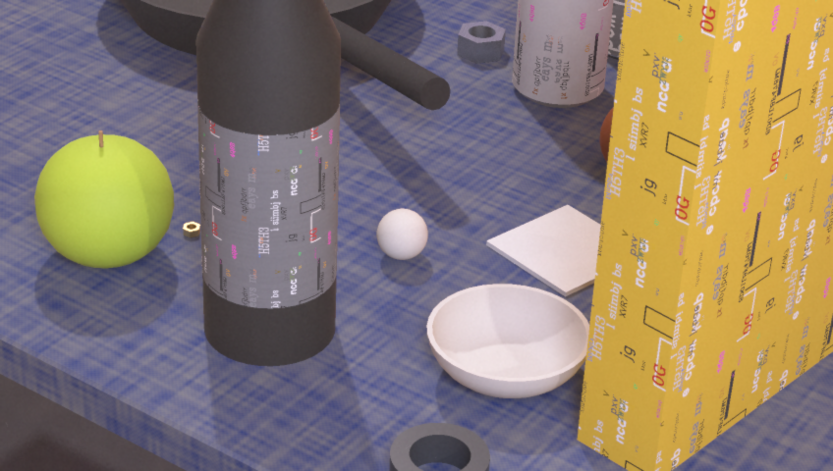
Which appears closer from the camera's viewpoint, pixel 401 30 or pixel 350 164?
pixel 350 164

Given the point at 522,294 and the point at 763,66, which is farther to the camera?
the point at 522,294

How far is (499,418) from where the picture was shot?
1.029 m

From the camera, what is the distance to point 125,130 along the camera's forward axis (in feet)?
4.181

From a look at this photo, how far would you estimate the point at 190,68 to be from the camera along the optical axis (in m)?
1.353

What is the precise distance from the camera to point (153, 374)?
1.050m

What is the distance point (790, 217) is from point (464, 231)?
26.6 cm

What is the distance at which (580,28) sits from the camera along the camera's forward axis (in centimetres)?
128.6

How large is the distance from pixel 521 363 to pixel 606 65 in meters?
0.336

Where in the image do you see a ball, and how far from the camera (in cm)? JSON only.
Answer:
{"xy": [402, 234], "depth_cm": 113.6}

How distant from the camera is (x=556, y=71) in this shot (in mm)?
1303

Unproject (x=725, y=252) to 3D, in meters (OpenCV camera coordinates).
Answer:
(0.154, 0.009, 0.939)

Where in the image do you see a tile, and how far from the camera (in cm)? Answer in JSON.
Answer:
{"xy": [554, 248], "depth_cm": 116.7}

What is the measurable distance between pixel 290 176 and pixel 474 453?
0.574 feet

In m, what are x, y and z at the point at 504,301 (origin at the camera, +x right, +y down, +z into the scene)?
(0.051, 0.038, 1.087)

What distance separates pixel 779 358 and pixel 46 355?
409mm

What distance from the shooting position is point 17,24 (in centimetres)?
140.0

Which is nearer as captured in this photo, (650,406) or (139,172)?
(650,406)

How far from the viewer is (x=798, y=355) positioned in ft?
3.470
